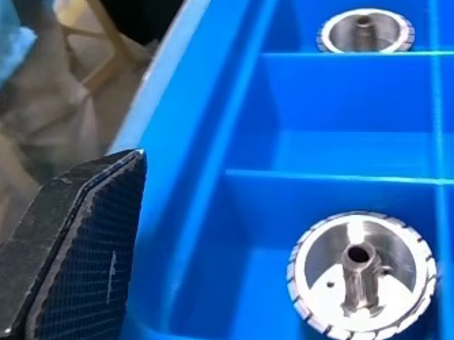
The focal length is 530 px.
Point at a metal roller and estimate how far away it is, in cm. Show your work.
Pixel: (360, 269)
Endpoints: (287, 278), (435, 278)
Size in the image = 435 - 287 = 148 px
Actual size: about 3.5 cm
Depth = focal length * actual size / size in the image = 530 * 3.5 / 148 = 12.5 cm
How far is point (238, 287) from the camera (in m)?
0.146
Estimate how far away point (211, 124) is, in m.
0.138
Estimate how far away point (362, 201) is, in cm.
13.6
